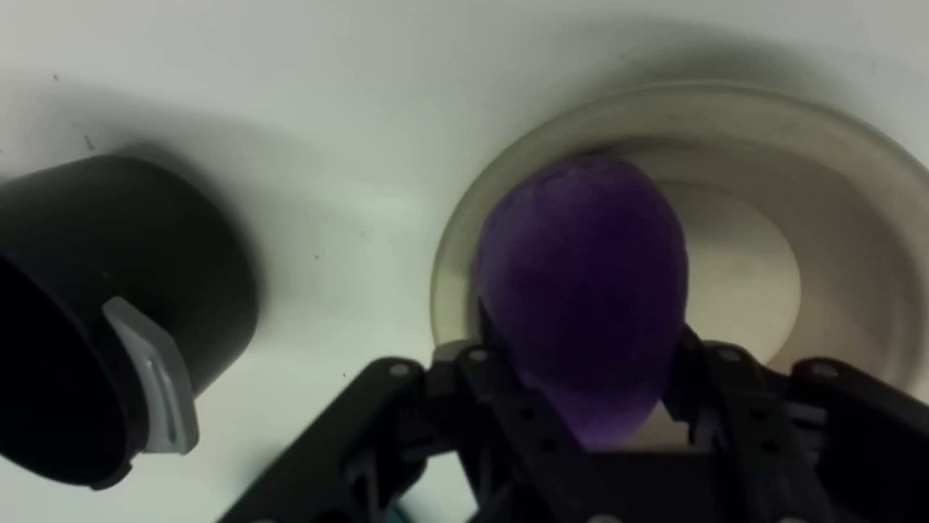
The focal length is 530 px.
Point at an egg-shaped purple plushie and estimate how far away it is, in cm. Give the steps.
Location: (584, 283)
Opposite edges: (509, 352), (683, 235)
Size in the image = √((683 − 509)² + (352 − 235)²) = 210 px
Actual size ≈ 5.3 cm
Depth = focal length × actual size ÷ size in the image = 530 × 5.3 ÷ 210 = 13.4 cm
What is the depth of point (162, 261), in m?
0.193
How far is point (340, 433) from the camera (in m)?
0.098
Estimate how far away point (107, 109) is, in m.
0.222
